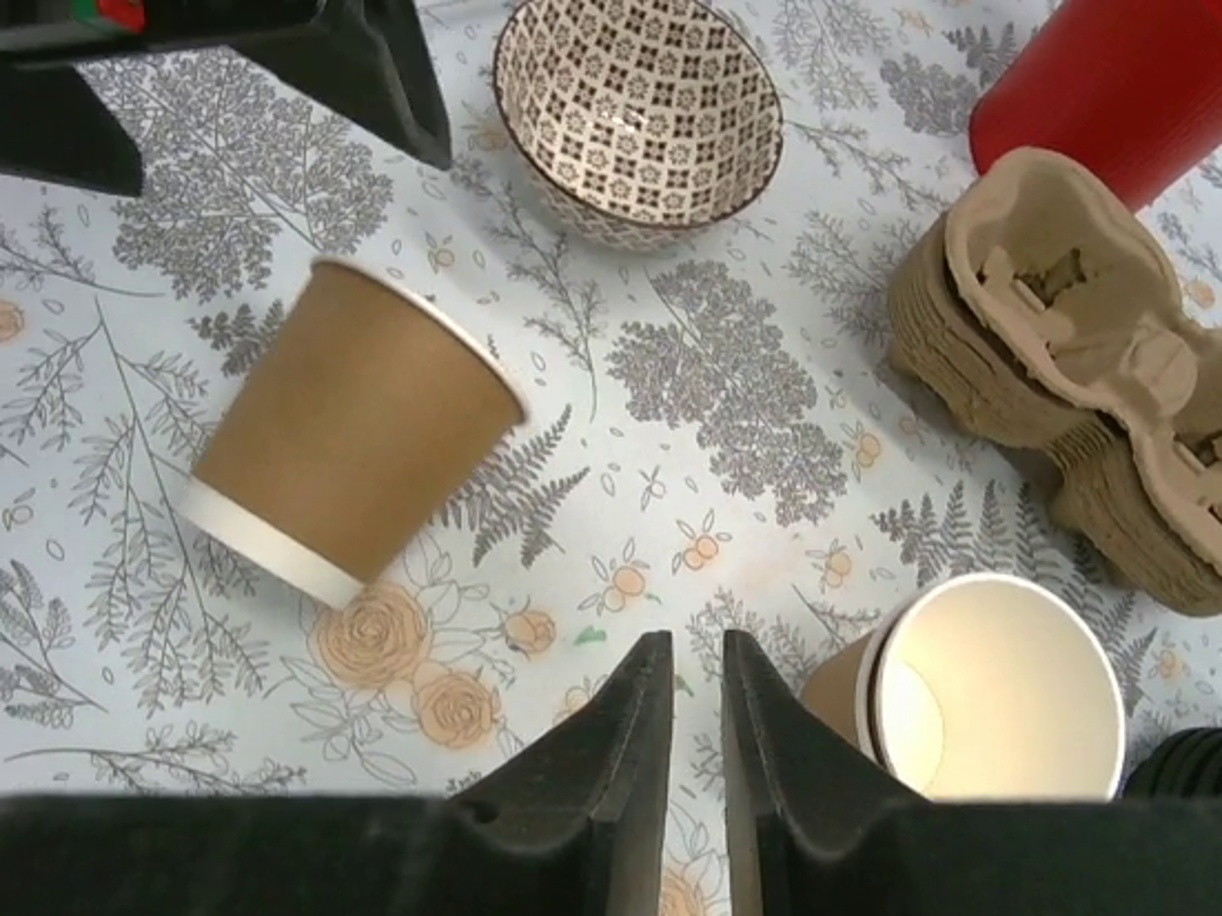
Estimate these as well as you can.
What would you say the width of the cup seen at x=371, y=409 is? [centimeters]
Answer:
6.9 cm
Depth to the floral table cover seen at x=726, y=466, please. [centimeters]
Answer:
37.7 cm
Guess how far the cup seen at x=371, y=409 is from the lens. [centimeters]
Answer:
25.6 cm
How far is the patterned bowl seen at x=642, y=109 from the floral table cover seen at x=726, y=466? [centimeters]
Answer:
16.7 cm
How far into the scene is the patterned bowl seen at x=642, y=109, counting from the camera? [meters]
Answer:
0.390 m
